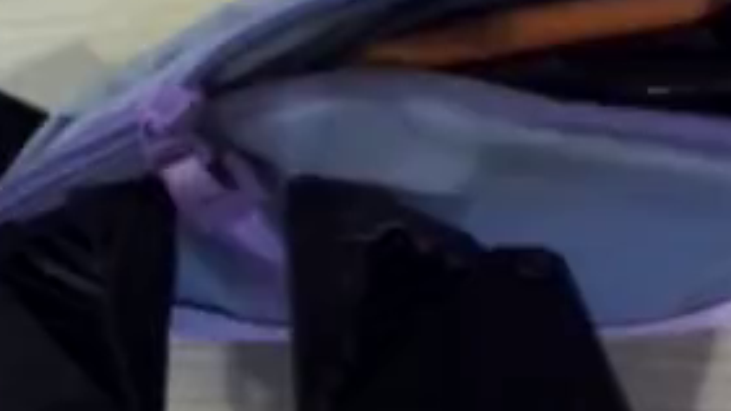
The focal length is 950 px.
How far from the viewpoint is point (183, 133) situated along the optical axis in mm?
184

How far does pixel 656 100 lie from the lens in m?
0.21

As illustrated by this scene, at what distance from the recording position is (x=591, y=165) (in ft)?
0.64

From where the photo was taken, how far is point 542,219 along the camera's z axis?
204 millimetres

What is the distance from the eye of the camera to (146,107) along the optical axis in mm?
182

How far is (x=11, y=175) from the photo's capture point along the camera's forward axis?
190 mm

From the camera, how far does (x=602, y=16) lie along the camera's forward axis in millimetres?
204

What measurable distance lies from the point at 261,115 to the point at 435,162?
3.6 cm

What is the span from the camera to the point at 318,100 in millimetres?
188

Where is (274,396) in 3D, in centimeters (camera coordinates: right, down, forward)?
(-2.7, 5.4, 27.6)

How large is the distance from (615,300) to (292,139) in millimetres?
82

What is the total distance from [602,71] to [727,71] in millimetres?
26

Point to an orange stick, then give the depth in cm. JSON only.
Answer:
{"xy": [552, 22], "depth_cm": 20.2}

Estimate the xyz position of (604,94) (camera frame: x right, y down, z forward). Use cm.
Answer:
(5.0, -2.4, 21.2)

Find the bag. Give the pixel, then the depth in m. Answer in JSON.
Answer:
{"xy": [602, 165], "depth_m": 0.196}
